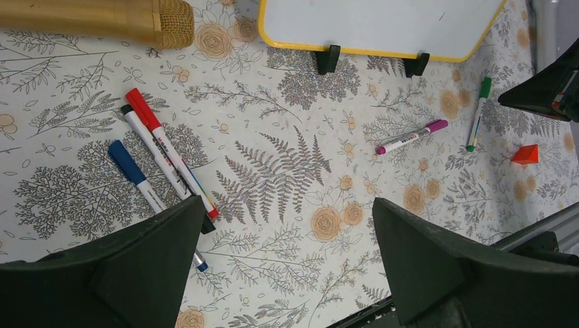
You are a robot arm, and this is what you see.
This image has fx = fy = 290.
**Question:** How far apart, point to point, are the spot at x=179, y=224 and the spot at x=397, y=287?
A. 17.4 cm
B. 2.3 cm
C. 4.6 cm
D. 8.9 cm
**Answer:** D.

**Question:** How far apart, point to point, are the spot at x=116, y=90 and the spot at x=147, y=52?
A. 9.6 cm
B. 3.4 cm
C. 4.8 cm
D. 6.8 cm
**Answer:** C.

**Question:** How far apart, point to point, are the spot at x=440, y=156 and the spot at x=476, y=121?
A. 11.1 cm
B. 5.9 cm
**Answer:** A.

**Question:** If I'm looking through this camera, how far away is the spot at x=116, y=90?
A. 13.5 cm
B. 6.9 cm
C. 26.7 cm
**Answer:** C.

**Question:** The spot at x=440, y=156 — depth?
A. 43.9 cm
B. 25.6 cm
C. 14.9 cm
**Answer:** A.

